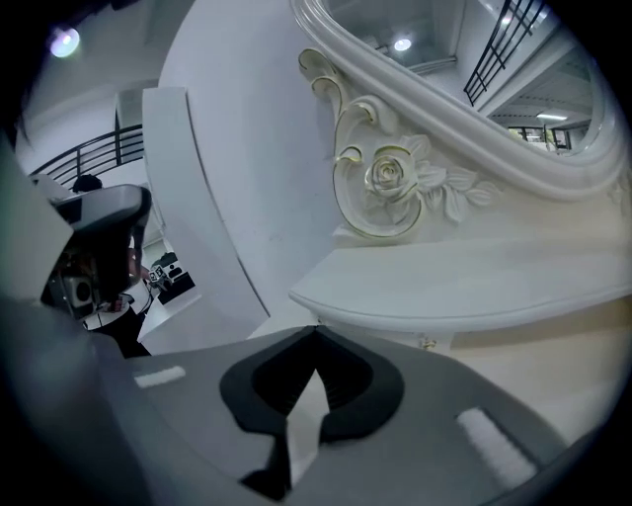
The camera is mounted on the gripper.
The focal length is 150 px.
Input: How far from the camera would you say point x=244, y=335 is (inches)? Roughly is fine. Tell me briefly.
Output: Looks like 28 inches.
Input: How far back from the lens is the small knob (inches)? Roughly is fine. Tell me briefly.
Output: The small knob sits about 4 inches away.
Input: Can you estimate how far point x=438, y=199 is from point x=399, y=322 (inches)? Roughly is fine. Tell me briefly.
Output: Estimated: 6 inches.
